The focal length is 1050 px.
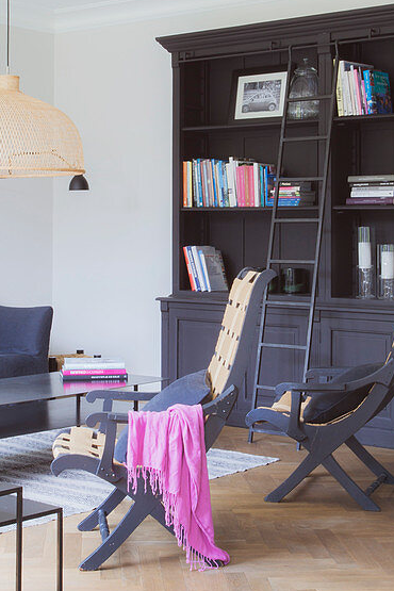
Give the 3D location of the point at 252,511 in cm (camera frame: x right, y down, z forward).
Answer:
(25, 96, 474)

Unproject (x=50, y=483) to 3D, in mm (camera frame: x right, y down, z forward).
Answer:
(-715, 917, 5180)

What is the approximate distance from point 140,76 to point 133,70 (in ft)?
0.25

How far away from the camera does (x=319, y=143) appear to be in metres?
6.51

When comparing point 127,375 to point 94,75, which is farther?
point 94,75

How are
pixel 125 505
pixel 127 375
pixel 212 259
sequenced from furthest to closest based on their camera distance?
1. pixel 212 259
2. pixel 127 375
3. pixel 125 505

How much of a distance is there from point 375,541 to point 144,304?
3674mm

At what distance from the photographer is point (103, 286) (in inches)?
310

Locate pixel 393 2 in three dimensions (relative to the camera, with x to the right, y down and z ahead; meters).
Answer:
(1.21, -1.80, 6.35)

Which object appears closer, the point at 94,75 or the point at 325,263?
the point at 325,263

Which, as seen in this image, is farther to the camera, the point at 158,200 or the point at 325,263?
the point at 158,200

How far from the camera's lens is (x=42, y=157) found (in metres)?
4.90

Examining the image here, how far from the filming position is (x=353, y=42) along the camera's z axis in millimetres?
6243

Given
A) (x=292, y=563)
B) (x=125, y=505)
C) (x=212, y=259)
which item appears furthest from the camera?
(x=212, y=259)

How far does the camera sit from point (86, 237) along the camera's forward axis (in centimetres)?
793

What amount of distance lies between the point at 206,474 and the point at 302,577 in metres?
0.52

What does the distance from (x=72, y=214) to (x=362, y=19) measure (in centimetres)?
289

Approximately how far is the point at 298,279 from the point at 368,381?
2016mm

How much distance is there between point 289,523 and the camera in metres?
4.55

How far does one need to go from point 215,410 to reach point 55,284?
4.17 meters

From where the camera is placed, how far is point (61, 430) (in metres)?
6.27

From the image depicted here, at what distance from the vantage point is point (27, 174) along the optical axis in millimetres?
5297

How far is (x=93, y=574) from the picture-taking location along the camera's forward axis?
3925 millimetres
